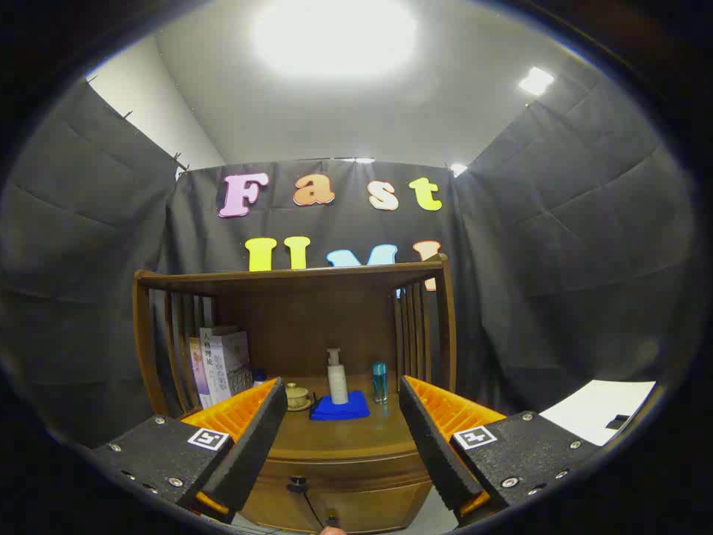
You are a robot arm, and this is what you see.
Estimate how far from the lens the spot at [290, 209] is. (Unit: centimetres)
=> ~132.6 centimetres
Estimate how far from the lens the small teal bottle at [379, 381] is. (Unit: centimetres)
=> ~55.3 centimetres
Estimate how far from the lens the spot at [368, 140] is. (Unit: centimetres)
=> ~268.2 centimetres
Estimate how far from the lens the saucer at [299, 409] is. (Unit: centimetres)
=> ~49.6 centimetres
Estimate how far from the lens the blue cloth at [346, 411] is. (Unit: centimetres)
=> ~48.1 centimetres
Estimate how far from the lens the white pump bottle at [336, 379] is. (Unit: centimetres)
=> ~55.2 centimetres
